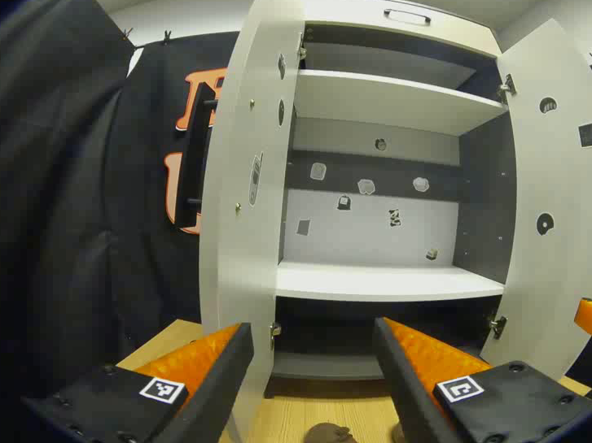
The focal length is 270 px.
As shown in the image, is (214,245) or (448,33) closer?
(214,245)

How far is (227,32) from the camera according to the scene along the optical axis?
82.1 centimetres

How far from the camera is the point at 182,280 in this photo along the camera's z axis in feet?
2.819

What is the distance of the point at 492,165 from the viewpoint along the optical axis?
0.506m

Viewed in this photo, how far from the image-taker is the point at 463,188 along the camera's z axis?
25.74 inches

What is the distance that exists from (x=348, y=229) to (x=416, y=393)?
646mm

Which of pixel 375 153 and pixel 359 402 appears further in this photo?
pixel 375 153

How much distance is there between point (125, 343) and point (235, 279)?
1.070m

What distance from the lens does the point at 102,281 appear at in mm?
758

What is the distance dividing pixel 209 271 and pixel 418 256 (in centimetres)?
67.4

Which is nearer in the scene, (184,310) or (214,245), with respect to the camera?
(214,245)

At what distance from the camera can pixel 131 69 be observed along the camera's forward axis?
2.604 feet

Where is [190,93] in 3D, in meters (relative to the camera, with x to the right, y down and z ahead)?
(-0.412, -0.543, 0.822)

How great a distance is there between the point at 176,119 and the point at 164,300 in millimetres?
770

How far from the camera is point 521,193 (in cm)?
38.7

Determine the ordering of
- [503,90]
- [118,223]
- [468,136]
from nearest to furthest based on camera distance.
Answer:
[503,90] → [468,136] → [118,223]

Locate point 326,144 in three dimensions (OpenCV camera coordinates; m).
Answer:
(0.086, -0.248, 0.702)

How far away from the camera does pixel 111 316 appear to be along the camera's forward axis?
2.571ft

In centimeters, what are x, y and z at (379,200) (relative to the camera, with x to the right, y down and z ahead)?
(23.2, -6.6, 70.0)

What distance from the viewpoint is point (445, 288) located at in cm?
41.7

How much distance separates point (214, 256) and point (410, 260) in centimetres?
66.0

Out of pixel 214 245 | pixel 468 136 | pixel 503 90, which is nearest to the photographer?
pixel 214 245

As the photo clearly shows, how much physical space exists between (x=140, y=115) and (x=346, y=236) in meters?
0.919
